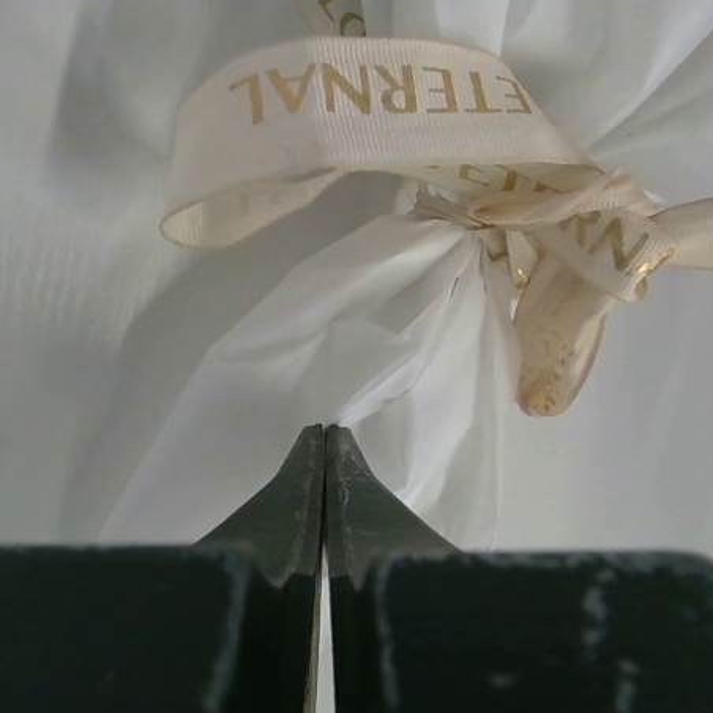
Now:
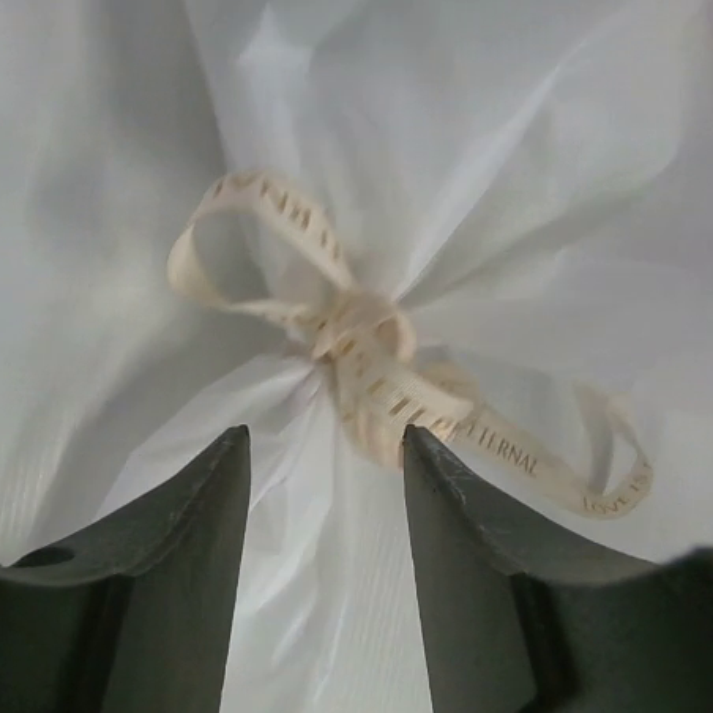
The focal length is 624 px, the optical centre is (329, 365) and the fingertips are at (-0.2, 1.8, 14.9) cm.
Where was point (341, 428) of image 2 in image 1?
[492, 309]
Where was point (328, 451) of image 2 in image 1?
[473, 347]
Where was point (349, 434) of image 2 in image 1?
[512, 311]
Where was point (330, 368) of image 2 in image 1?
[489, 234]
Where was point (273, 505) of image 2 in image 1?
[393, 425]
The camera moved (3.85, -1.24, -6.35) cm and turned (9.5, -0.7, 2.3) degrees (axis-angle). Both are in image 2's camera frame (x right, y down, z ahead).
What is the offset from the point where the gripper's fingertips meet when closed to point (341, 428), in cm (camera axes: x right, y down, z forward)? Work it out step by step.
Same point in image 1: (492, 309)
Lens distortion: small
With the camera's turn undone = (492, 309) rotated by (-9.5, 0.7, -2.3) degrees = (500, 406)
Shift in x = 500 - 341 = 159 px
Pixels from centre = 500 - 329 = 171 px
Depth = (focal length * move right - pixels from centre * move ahead) / shift = (624 * 3.85 - 171 * (-6.35)) / 159 = (2402.4 - (-1085.85)) / 159 = 3488.25 / 159 = 21.9 cm
Right of the camera = (x - centre x) * depth / focal length = (341 - 329) * 21.9 / 624 = 0.4 cm
Down from the camera = (y - centre y) * depth / focal length = (428 - 365) * 21.9 / 624 = 2.2 cm
From the fingertips = (right, down, depth) - fingertips = (0.4, 2.2, 21.9) - (-0.2, 1.8, 14.9) = (0.6, 0.4, 7.0) cm
Between the fingers? no
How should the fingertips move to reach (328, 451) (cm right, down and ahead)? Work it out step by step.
Same point in image 1: (473, 347)
Lens distortion: small
With the camera's turn undone = (473, 347) rotated by (-9.5, 0.7, -2.3) degrees = (484, 445)
Shift in x = 484 - 328 = 156 px
Pixels from centre = 484 - 329 = 155 px
Depth = (focal length * move right - pixels from centre * move ahead) / shift = (624 * 3.85 - 155 * (-6.35)) / 156 = (2402.4 - (-984.25)) / 156 = 3386.65 / 156 = 21.7 cm
Right of the camera = (x - centre x) * depth / focal length = (328 - 329) * 21.7 / 624 = 0.0 cm
Down from the camera = (y - centre y) * depth / focal length = (451 - 365) * 21.7 / 624 = 3.0 cm
From the fingertips = (right, down, depth) - fingertips = (0.0, 3.0, 21.7) - (-0.2, 1.8, 14.9) = (0.2, 1.2, 6.8) cm
Between the fingers? no
